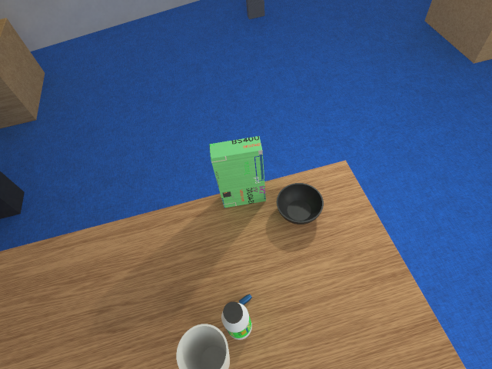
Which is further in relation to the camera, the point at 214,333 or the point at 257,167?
the point at 257,167

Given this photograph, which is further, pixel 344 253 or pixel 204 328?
pixel 344 253

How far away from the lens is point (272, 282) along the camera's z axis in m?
0.63

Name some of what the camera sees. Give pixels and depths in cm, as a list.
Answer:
- bottle [237, 320]: 49.9 cm
- box [239, 171]: 63.6 cm

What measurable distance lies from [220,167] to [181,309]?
27.7 cm

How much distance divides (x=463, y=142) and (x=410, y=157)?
0.949 ft

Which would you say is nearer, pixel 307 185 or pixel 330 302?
pixel 330 302

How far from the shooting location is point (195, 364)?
20.96 inches

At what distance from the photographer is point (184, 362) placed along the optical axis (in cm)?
48.7

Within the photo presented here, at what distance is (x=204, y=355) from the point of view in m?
0.56

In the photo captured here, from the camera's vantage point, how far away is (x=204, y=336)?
0.53 meters

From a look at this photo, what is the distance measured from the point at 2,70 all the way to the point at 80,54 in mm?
714

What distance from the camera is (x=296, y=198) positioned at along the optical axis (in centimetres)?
72.7

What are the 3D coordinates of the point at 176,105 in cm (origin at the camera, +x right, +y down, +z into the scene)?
(-42.6, -48.2, 199.5)

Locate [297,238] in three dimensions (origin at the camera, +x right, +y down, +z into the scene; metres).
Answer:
(0.106, 0.113, 0.679)

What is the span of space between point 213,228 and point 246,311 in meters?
0.22

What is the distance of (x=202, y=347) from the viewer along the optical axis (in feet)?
1.82

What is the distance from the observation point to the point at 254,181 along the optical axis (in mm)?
671
